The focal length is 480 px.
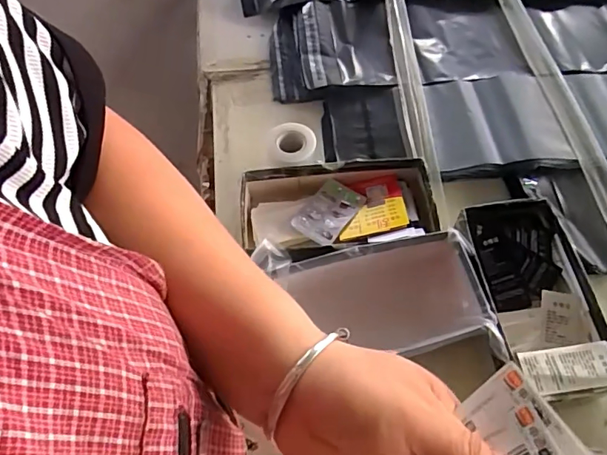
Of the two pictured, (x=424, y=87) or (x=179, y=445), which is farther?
(x=424, y=87)

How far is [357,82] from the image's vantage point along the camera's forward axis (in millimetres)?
687

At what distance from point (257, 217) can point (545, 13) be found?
606mm

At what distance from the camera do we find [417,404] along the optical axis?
231 millimetres

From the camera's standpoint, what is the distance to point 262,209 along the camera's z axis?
0.575 m

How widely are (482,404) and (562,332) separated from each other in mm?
287

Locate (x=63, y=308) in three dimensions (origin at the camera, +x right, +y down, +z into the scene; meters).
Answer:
(-0.094, 0.032, 0.194)

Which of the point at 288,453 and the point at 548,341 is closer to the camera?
the point at 288,453

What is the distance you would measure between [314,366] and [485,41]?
2.170 feet

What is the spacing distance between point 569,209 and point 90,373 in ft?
1.892

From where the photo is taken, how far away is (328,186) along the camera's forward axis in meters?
0.584

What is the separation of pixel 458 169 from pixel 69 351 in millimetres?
521

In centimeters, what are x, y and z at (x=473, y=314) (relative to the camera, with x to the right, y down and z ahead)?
(17.0, 8.7, 47.2)

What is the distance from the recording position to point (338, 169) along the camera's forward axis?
57.3cm

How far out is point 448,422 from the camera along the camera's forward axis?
0.763ft

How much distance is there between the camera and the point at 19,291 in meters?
0.181

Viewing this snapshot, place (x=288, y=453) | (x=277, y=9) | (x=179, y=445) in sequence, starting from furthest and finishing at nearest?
(x=277, y=9)
(x=288, y=453)
(x=179, y=445)

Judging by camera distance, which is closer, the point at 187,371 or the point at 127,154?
the point at 187,371

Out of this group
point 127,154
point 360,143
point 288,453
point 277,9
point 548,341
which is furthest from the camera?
point 277,9

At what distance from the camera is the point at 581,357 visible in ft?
1.453

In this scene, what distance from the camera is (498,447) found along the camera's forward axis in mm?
246

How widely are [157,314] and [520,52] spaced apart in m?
0.667

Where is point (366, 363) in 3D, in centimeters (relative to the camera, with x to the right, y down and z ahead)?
(3.2, 6.9, 24.5)
